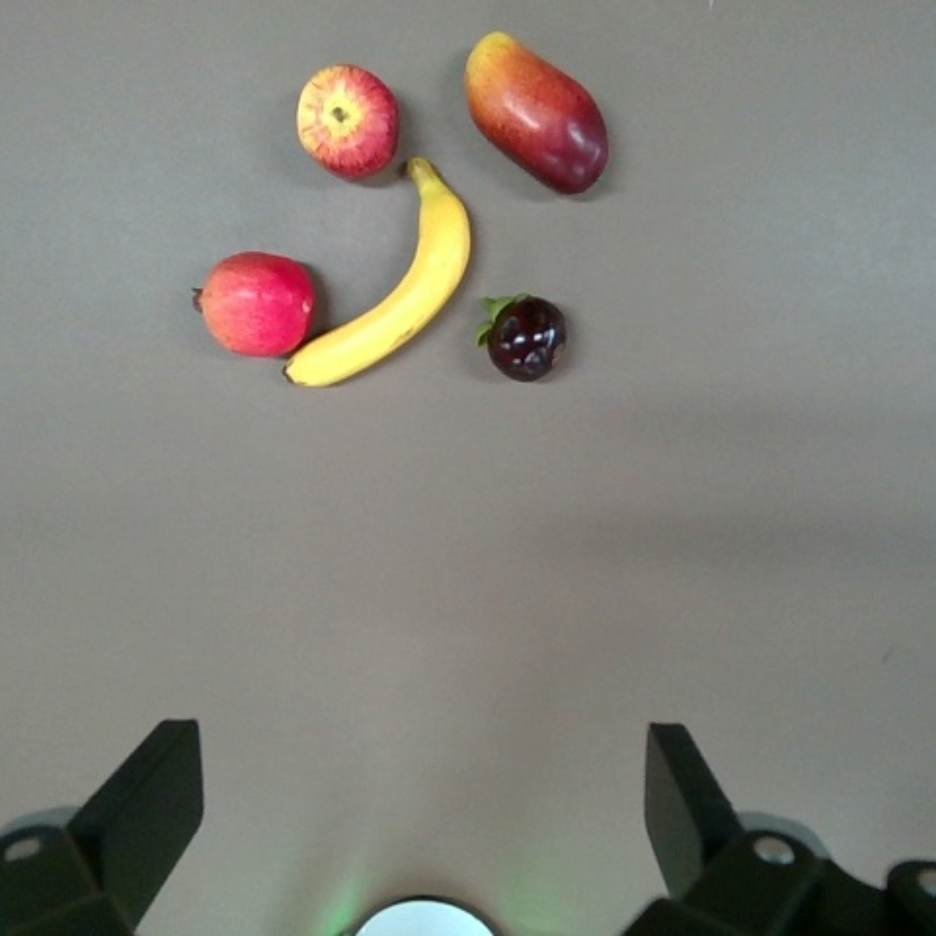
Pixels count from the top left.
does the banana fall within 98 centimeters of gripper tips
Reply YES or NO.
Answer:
YES
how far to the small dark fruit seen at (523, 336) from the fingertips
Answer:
41.1 centimeters
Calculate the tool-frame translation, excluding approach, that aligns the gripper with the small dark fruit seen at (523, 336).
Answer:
right: 4.7 centimeters, then up: 12.9 centimeters
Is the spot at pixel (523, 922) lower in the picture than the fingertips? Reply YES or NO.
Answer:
YES
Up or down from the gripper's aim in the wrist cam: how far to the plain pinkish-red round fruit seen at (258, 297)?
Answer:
up: 15.4 centimeters
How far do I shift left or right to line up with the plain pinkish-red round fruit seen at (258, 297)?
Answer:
left: 13.8 centimeters
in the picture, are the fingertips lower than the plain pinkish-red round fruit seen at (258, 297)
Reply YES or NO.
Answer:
YES
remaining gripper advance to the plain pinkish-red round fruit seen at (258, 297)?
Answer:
37.5 centimeters
